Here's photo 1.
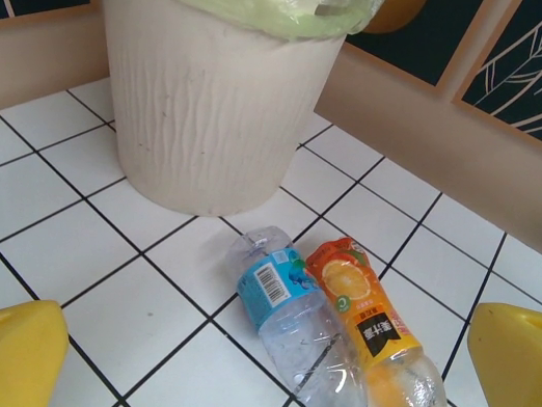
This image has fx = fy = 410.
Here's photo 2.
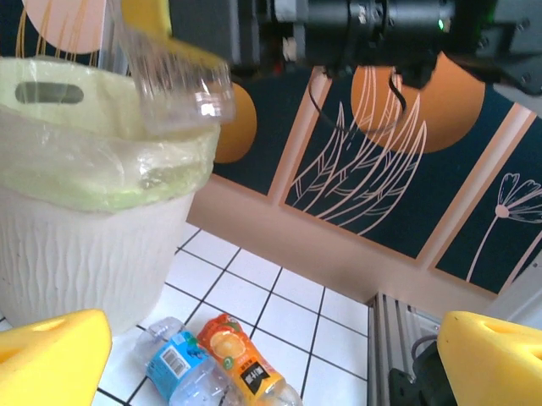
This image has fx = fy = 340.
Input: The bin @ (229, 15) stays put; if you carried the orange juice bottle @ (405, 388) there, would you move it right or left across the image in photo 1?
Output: left
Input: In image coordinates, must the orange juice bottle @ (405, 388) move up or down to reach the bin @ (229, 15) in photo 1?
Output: up
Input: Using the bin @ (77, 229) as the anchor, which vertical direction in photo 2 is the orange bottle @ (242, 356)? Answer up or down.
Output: down
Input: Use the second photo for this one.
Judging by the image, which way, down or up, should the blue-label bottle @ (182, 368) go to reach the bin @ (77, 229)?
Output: up
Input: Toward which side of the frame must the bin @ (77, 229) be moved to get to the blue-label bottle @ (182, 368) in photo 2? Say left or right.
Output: right
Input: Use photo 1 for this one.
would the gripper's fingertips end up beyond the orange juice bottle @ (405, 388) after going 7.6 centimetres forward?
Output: no
